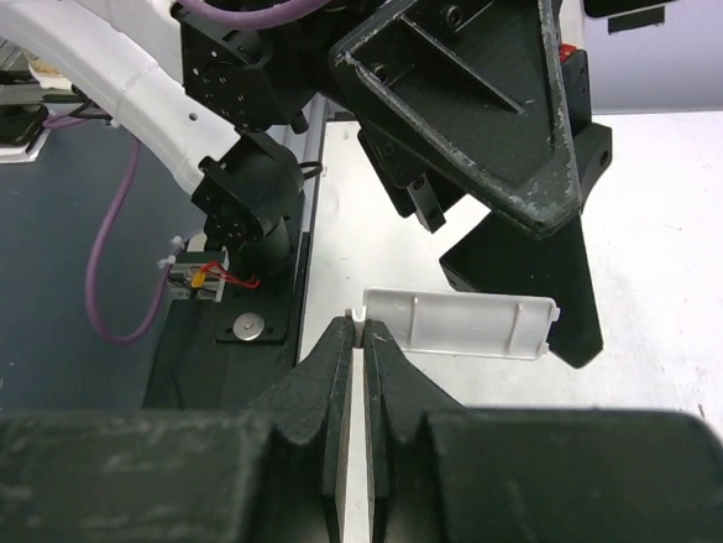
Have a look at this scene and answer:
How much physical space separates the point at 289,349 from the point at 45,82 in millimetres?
538

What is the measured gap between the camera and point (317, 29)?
24.4cm

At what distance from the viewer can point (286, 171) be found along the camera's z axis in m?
0.414

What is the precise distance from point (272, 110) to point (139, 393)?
0.992 ft

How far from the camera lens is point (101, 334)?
477mm

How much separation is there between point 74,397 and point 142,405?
67 mm

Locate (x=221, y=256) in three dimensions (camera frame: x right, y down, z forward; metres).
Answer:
(-0.146, -0.016, 0.510)

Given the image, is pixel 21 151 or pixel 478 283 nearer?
pixel 478 283

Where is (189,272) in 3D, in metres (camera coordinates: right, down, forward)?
(-0.175, 0.001, 0.496)

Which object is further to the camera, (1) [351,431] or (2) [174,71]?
(1) [351,431]

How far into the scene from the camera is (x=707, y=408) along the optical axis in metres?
0.399

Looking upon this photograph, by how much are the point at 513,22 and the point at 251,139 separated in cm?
29.0

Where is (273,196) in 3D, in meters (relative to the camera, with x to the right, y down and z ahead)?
(-0.073, -0.063, 0.408)

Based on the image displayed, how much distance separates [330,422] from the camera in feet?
0.256

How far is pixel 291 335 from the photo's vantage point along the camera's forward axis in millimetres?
466

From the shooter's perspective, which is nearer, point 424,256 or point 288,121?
point 288,121

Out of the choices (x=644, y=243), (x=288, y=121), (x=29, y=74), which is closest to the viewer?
(x=288, y=121)

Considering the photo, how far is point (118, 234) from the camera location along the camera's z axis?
55.6 centimetres

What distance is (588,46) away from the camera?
620 millimetres

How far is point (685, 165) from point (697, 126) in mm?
78

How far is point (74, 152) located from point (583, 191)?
655mm

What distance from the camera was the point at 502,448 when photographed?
0.106 feet

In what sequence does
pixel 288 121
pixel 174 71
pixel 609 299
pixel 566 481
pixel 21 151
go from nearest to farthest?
pixel 566 481, pixel 288 121, pixel 174 71, pixel 609 299, pixel 21 151
